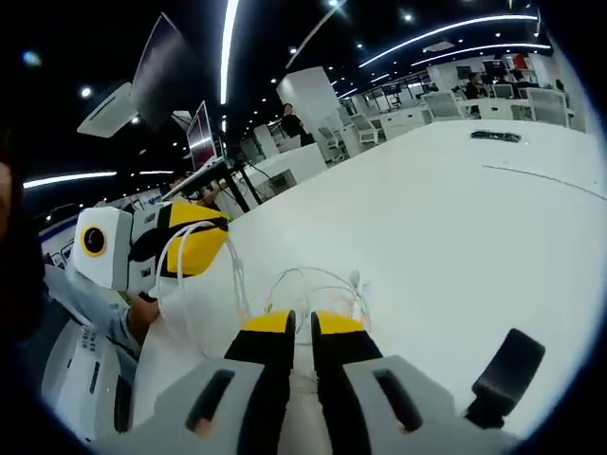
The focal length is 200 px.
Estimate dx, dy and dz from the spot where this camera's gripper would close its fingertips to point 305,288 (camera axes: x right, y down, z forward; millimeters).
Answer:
(-8, 8, 67)

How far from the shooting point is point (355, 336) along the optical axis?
0.280 ft

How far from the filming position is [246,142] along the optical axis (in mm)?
5388

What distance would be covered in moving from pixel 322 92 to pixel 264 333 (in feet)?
16.769

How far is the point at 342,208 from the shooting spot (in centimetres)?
31.8

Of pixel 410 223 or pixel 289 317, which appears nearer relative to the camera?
pixel 289 317

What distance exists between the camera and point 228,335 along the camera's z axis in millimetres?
174

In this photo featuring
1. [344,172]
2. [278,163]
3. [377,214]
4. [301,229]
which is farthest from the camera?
[278,163]

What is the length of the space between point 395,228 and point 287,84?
506.0 centimetres

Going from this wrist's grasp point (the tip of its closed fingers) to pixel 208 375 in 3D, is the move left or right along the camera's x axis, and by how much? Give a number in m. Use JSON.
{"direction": "left", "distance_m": 0.045}

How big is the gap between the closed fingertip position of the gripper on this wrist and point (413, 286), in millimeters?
79

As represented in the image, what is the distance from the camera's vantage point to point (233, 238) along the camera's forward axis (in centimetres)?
43.2

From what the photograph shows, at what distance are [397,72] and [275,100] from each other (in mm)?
3857

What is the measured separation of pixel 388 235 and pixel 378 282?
0.224 ft

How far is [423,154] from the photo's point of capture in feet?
1.269

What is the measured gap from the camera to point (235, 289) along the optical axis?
0.795 feet

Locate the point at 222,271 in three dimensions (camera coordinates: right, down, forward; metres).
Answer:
(-0.133, 0.076, 0.306)

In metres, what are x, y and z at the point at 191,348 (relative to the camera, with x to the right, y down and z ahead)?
(-0.127, 0.140, 0.170)

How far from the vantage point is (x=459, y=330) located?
8.6 centimetres

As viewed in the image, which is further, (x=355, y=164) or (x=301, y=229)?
(x=355, y=164)

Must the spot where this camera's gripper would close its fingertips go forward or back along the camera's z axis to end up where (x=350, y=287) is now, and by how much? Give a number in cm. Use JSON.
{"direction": "forward", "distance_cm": 4.1}

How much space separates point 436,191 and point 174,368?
40.4 cm

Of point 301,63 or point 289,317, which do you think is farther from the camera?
point 301,63

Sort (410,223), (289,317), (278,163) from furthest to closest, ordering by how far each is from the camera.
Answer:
(278,163) → (410,223) → (289,317)

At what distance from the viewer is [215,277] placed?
0.300 m

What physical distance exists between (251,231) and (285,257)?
17.0 cm

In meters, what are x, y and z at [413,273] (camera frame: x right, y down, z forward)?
(0.094, 0.041, 0.149)
